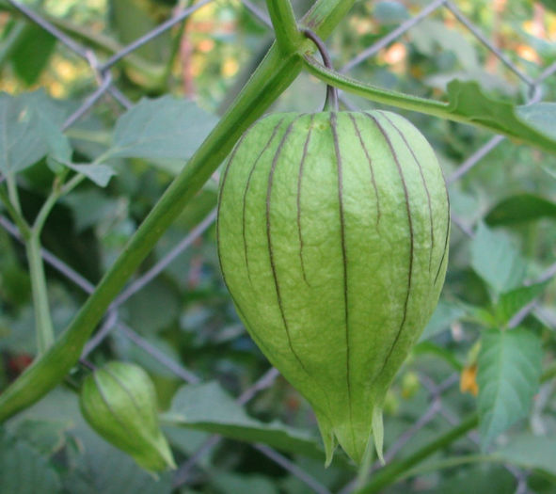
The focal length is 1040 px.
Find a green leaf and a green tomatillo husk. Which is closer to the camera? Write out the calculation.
Green leaf: at (233, 420), depth ~ 20.5 cm
Green tomatillo husk: at (336, 255), depth ~ 14.6 cm
Compare the depths: 14.6 < 20.5
Closer to the camera: green tomatillo husk
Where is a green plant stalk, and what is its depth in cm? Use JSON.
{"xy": [417, 457], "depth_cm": 22.7}
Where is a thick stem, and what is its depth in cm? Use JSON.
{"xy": [39, 295], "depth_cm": 18.7}
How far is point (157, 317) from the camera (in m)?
0.265
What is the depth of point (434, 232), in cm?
15.1
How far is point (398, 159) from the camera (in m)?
0.148
